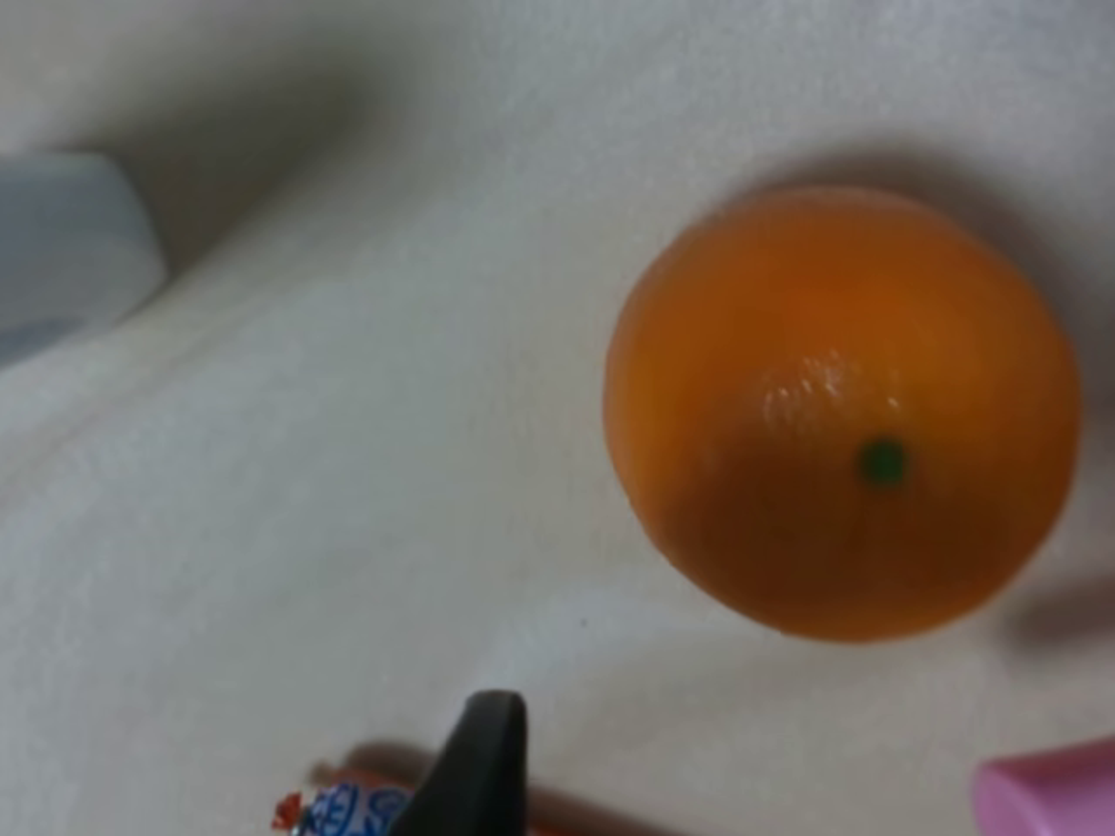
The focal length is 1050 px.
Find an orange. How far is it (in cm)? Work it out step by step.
Pixel: (842, 391)
Opposite edges: (643, 279), (1034, 547)
Size in the image = √((1034 - 643)² + (547 - 279)²) = 474 px
True size ≈ 8.4 cm
Depth = focal length · true size / size in the image = 1050 · 8.4 / 474 = 18.6 cm
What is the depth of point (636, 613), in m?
0.242
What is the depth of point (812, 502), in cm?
17.9
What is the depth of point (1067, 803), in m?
0.178
